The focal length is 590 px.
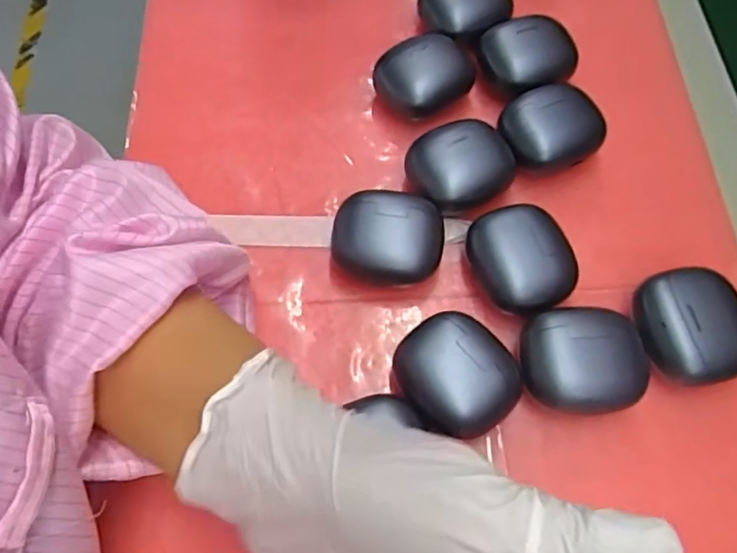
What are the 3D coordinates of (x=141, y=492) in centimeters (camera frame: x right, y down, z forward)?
(-10.3, 9.8, 26.8)

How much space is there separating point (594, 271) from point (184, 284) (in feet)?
0.69

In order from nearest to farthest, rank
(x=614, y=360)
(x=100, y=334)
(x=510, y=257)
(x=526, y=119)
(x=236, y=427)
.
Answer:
(x=236, y=427), (x=100, y=334), (x=614, y=360), (x=510, y=257), (x=526, y=119)

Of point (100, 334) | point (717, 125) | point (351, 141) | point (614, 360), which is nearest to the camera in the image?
point (100, 334)

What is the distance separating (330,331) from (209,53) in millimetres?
207

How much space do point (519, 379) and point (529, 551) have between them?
0.12 meters

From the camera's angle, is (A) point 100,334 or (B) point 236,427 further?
(A) point 100,334

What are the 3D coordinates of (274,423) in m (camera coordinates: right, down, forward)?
(-0.029, 0.045, 0.180)

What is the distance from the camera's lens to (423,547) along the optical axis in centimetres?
16.2

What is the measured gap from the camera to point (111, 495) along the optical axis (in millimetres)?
266

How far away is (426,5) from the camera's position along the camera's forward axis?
375 mm

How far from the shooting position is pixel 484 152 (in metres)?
0.32

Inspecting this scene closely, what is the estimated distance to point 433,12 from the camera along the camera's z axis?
37.3 cm

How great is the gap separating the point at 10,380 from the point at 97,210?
90 millimetres

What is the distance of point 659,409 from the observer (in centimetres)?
28.1

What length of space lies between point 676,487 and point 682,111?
233mm

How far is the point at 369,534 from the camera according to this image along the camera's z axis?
0.540ft

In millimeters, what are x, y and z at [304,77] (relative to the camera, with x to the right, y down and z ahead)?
(-41, -127, 377)

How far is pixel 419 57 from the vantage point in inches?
13.55

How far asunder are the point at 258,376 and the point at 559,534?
0.330 ft

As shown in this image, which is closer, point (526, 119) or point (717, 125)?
point (526, 119)

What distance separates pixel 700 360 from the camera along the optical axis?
10.81 inches

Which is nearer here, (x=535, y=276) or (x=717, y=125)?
(x=535, y=276)
